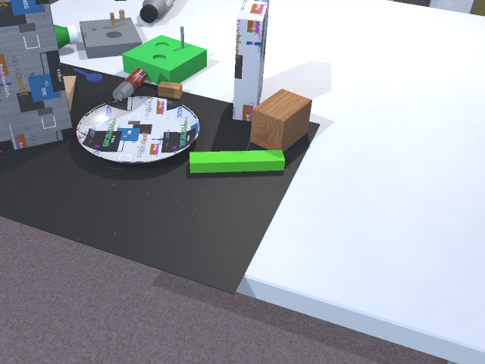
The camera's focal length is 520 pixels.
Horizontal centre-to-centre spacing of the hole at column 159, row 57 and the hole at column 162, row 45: 1.7 in
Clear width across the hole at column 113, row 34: 1.0 in
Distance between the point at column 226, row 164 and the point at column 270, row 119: 3.1 in
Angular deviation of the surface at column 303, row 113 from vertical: 0 deg
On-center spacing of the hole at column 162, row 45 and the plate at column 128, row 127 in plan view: 8.6 in
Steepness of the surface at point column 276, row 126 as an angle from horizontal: 90 deg
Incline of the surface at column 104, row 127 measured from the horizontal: 1 deg
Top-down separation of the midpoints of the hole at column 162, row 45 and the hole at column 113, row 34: 4.0 in
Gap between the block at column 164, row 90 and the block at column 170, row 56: 0.3 in
